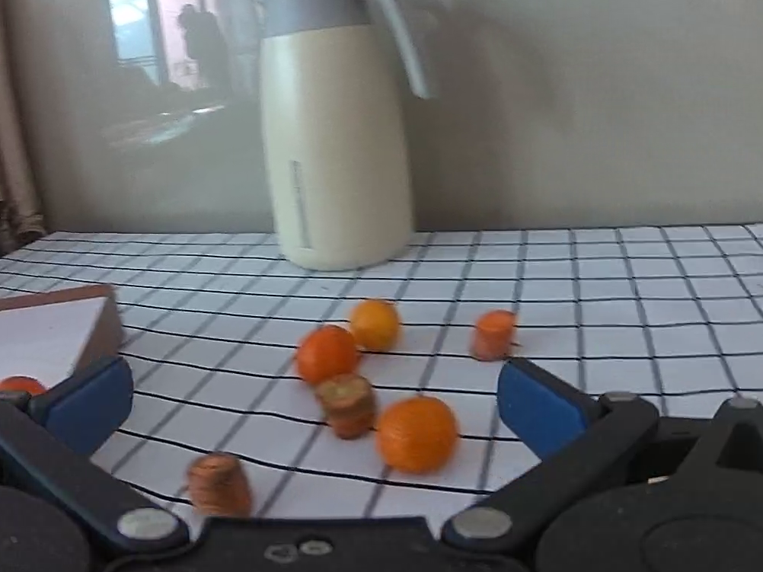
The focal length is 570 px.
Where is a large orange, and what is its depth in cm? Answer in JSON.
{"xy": [416, 430], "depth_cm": 24.5}
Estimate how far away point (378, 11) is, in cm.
51.8
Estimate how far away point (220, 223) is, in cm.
72.5
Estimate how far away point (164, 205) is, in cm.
75.2
